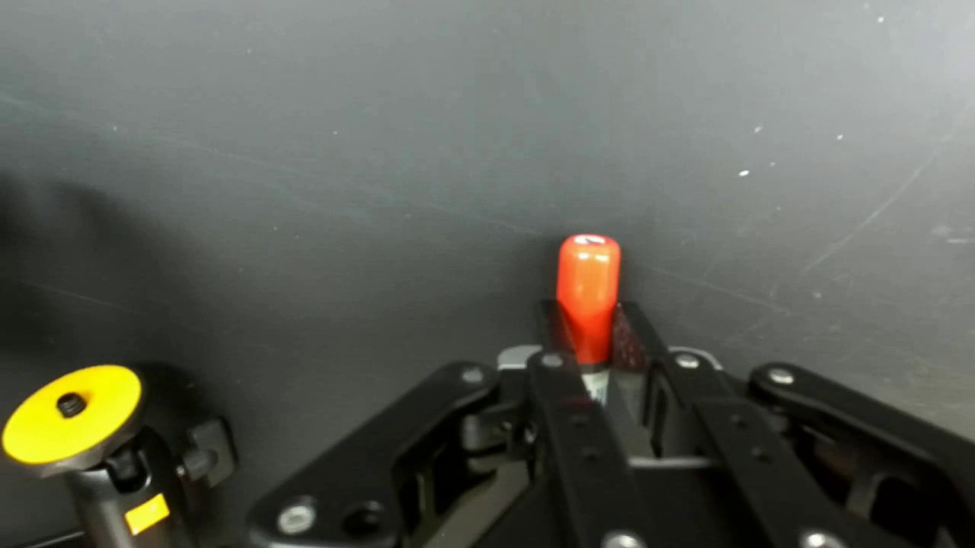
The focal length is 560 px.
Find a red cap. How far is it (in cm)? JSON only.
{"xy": [590, 277], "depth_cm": 16.1}
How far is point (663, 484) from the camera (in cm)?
9.1
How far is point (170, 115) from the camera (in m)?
0.166
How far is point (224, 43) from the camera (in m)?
0.160
